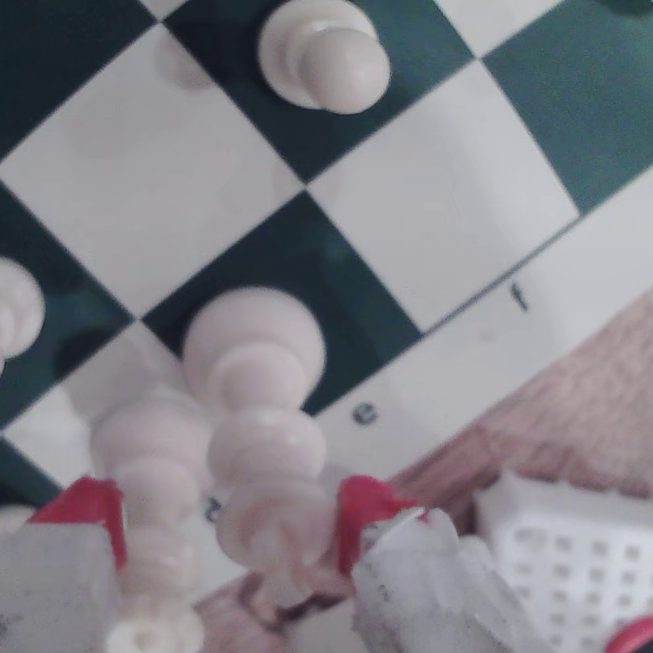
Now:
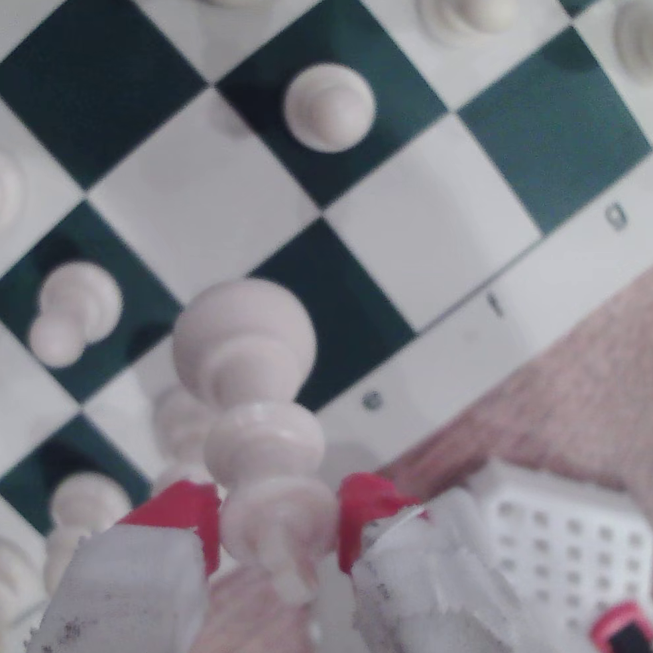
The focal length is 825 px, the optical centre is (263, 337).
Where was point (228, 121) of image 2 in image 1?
[182, 68]
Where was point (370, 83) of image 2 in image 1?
[371, 18]
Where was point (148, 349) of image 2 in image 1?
[81, 362]
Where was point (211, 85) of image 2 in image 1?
[158, 21]
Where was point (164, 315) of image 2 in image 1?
[99, 320]
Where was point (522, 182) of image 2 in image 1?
[561, 148]
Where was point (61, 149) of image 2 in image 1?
out of view
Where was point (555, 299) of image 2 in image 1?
[590, 290]
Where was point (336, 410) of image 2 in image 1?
[320, 426]
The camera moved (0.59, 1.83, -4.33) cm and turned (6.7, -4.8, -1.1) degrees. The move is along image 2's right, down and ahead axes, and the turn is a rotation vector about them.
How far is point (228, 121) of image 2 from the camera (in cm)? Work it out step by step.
In image 1: (182, 68)
Lens distortion: too large to triangulate
Estimated depth ≈ 17.2 cm
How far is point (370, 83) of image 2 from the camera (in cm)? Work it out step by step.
In image 1: (371, 18)
Lens distortion: too large to triangulate
Estimated depth ≈ 16.9 cm
